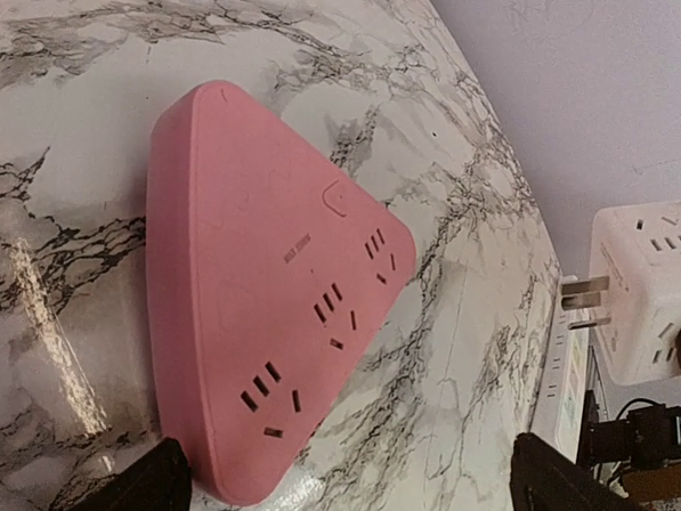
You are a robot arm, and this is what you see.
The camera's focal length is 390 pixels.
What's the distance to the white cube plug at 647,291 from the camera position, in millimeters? 96 millimeters
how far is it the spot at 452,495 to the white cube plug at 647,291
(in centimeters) 18.2 centimeters
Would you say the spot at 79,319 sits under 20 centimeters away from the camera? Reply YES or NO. YES
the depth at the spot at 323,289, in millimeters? 138 millimeters
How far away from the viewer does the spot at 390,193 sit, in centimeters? 25.4 centimeters
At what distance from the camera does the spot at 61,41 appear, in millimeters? 120 millimeters
